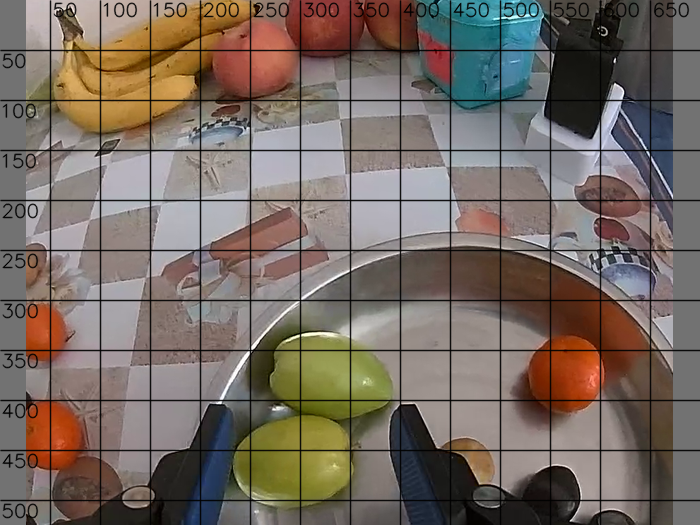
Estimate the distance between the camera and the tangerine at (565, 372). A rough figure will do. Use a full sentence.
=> Along the camera's viewing axis, the tangerine at (565, 372) is 0.17 metres out.
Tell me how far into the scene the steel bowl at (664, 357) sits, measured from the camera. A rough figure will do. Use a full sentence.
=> The distance from the camera to the steel bowl at (664, 357) comes out to 0.16 metres.
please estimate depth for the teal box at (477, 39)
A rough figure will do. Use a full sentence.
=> Looking through the camera, the teal box at (477, 39) is about 0.26 metres away.
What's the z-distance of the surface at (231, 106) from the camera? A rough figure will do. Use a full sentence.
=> From the viewpoint of this photo, the surface at (231, 106) is 0.35 metres away.
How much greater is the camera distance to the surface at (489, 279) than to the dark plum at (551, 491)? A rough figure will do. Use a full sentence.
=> The depth gap between the dark plum at (551, 491) and the farther surface at (489, 279) is 0.06 metres.
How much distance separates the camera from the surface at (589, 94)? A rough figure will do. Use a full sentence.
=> The distance from the camera to the surface at (589, 94) is 0.22 metres.
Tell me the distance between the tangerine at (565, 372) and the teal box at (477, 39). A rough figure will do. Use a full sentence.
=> The direct distance between the tangerine at (565, 372) and the teal box at (477, 39) works out to 0.22 metres.
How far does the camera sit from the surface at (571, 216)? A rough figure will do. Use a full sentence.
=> The camera depth at the surface at (571, 216) is 0.25 metres.
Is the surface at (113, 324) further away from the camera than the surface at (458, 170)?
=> No
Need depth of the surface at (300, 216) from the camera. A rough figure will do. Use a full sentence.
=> From where the picture was taken, the surface at (300, 216) is about 0.27 metres away.
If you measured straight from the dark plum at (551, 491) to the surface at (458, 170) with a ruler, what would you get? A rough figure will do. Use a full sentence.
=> The Euclidean distance from the dark plum at (551, 491) to the surface at (458, 170) measures 0.20 metres.
